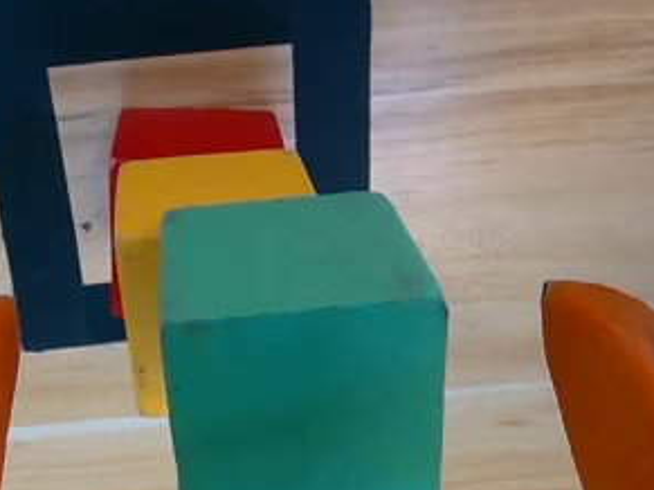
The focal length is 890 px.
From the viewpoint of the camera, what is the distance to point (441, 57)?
0.765ft

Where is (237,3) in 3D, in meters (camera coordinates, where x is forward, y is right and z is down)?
(0.219, -0.023, -0.060)

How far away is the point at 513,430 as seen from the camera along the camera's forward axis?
29.0cm

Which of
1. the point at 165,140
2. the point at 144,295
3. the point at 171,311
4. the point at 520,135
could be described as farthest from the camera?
the point at 520,135

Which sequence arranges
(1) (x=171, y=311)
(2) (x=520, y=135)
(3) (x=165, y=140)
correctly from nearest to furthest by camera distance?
(1) (x=171, y=311) → (3) (x=165, y=140) → (2) (x=520, y=135)

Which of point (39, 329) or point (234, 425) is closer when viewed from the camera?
point (234, 425)

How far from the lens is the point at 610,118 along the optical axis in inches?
9.75

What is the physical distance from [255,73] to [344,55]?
2.3 centimetres

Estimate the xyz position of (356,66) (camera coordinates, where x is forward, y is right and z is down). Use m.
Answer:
(0.231, 0.007, -0.046)

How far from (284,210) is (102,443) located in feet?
0.525

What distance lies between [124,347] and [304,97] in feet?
0.295

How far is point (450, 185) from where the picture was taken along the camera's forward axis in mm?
249

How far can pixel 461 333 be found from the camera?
10.65 inches

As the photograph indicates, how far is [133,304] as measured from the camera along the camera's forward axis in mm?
162

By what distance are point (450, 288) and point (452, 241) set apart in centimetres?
1.5

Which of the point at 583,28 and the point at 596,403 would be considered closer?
the point at 596,403

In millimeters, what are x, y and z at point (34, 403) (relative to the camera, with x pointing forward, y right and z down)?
(259, -89, 48)

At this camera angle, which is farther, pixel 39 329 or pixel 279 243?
pixel 39 329

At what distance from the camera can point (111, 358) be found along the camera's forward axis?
257mm

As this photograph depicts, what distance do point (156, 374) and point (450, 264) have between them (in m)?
0.117

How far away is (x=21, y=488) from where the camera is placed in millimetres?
272

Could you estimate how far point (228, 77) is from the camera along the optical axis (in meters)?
0.227

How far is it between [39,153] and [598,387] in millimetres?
160
